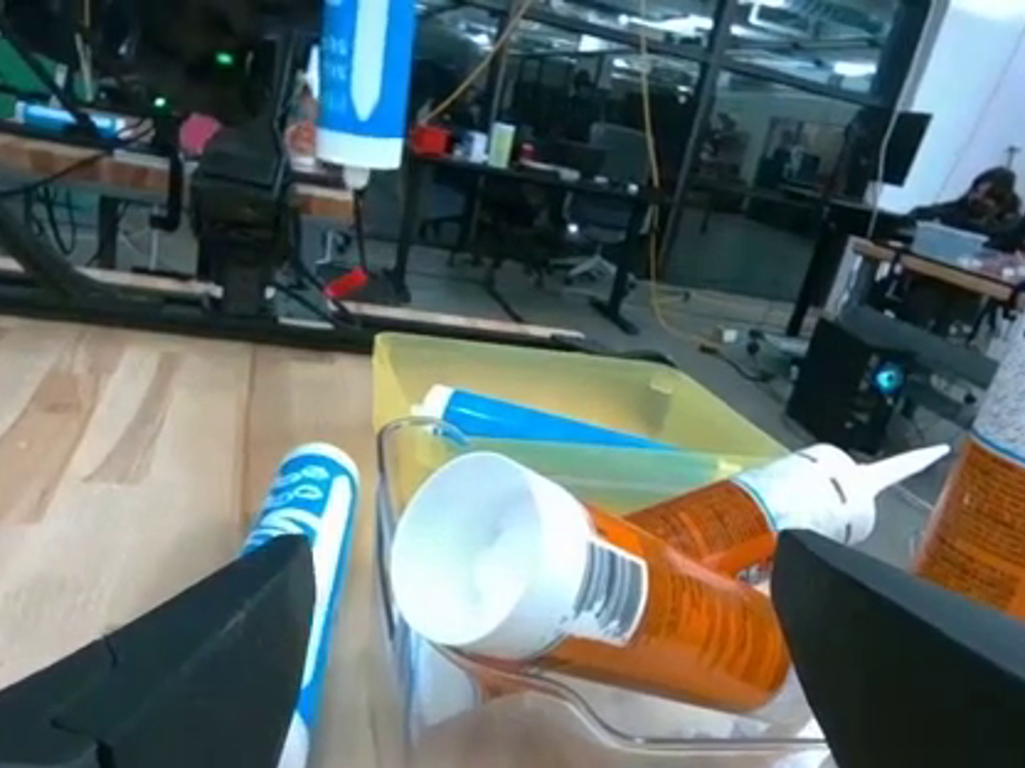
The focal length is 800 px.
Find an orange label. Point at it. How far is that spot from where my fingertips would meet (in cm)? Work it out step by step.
Where the fingertips would meet: at (563, 570), depth: about 10.9 cm
Orange label: at (700, 656), depth: about 22.6 cm
Ahead = object depth - fingertip depth = 22.6 - 10.9 = 11.7 cm
Right of the fingertips: about 5.0 cm
Down from the fingertips: about 4.4 cm
Straight-line distance = sqrt(ahead^2 + right^2 + down^2) = sqrt(11.7^2 + 5.0^2 + 4.4^2) = 13.5 cm
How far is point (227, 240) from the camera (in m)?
0.69
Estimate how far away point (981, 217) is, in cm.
346.9
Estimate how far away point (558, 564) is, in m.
0.19
